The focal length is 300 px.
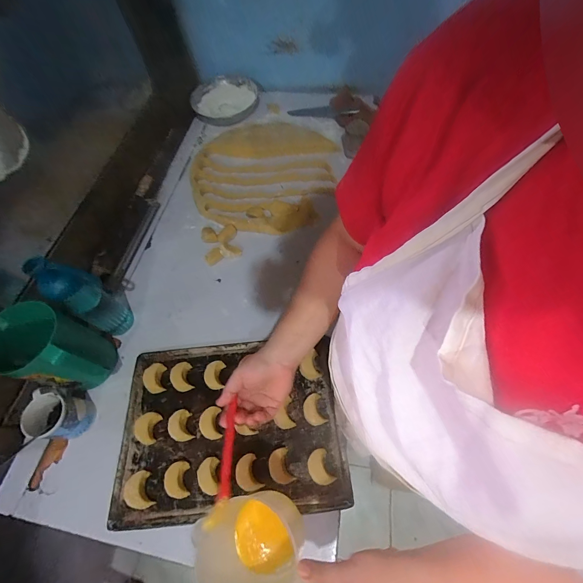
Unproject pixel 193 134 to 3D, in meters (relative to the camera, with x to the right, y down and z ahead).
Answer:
(-0.372, -0.598, 1.136)

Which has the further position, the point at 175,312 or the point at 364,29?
the point at 364,29

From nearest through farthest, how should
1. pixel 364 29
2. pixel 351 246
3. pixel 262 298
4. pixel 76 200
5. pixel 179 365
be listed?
pixel 351 246, pixel 179 365, pixel 262 298, pixel 76 200, pixel 364 29

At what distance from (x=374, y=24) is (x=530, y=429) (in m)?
1.331

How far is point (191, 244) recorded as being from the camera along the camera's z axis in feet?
2.953

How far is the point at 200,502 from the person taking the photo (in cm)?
56.3

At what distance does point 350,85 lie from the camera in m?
1.149

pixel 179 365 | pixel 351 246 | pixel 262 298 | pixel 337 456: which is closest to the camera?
pixel 351 246

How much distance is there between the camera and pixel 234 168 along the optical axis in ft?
3.407

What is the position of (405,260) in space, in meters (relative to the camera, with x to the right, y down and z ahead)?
(0.086, -0.023, 0.225)

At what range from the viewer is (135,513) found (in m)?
0.558

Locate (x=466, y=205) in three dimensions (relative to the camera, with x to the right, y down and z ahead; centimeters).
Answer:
(10.8, -5.3, 18.4)

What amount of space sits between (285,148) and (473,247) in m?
1.027

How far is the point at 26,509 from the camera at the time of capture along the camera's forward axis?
0.575m

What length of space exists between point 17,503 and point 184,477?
331mm

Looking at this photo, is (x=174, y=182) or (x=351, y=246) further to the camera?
(x=174, y=182)

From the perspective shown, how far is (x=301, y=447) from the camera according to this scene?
0.592 meters

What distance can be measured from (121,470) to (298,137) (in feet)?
3.686

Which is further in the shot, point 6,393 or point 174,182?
point 174,182

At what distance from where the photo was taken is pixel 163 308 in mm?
786

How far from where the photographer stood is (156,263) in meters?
0.862

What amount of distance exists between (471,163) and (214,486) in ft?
2.098

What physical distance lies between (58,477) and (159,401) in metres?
0.234
